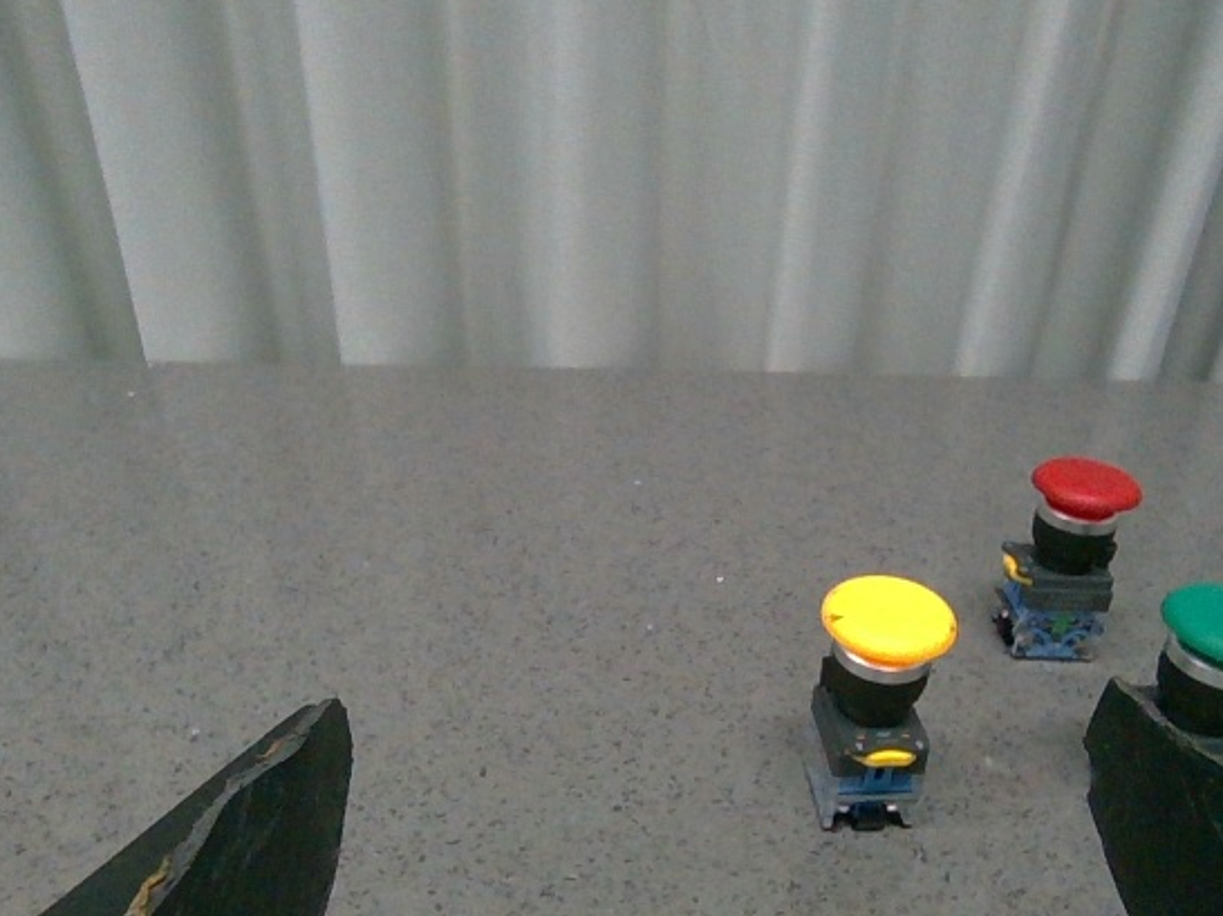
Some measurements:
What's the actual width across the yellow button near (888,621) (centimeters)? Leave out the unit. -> 3.7
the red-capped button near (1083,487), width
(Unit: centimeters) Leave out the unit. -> 3.5
